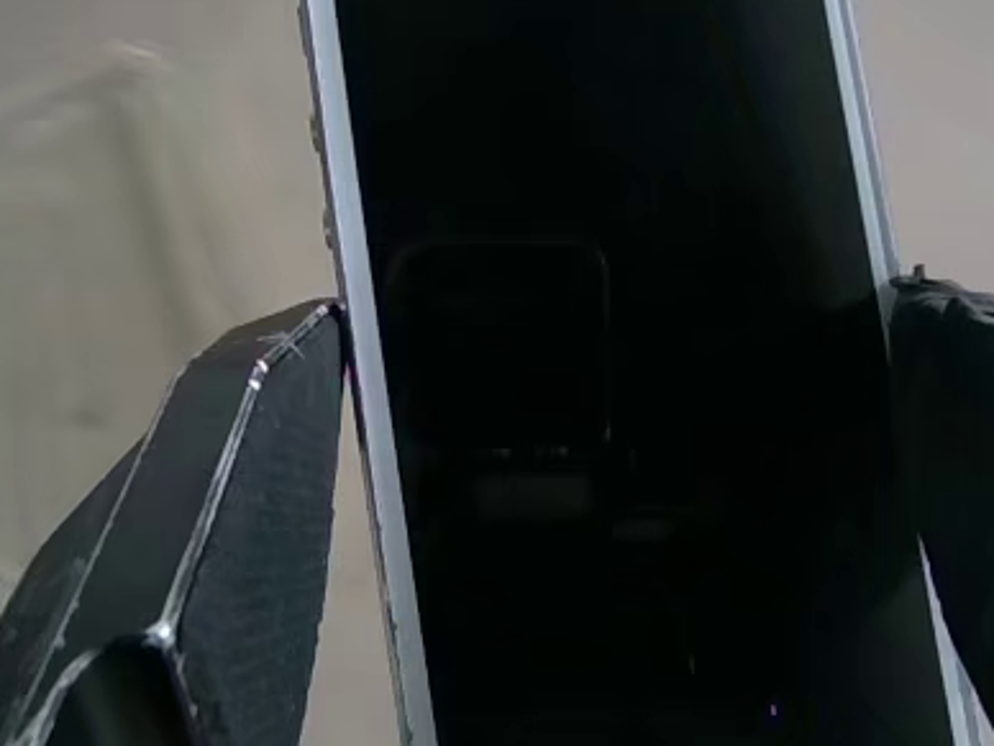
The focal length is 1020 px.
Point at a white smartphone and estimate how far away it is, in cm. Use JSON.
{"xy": [613, 244], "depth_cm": 10.3}
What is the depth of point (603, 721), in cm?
9.3
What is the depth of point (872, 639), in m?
0.094
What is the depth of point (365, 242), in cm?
10.3
